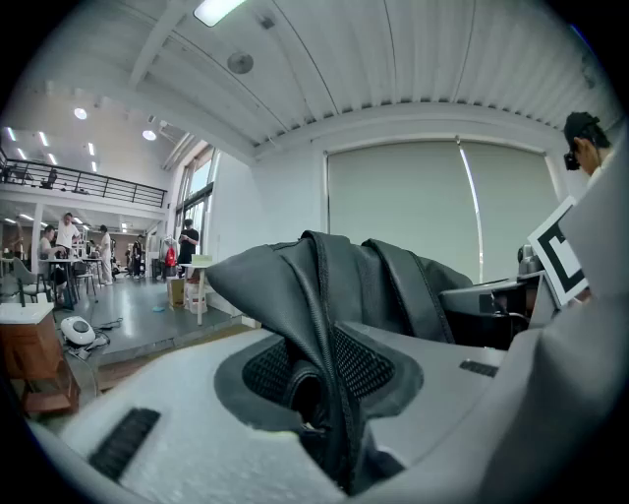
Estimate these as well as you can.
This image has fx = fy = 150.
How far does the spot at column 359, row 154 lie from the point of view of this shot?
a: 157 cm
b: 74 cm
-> a
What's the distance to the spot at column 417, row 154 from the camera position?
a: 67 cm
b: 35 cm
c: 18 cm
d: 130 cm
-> d
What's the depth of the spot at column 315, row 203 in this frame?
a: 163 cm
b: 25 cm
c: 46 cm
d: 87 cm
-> a
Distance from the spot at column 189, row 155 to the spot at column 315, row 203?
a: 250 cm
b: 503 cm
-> b
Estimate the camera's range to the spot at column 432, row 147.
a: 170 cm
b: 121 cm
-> b
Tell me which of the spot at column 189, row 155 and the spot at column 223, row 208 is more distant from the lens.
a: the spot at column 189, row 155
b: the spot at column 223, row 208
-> a
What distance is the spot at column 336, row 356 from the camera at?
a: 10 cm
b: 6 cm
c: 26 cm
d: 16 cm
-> a
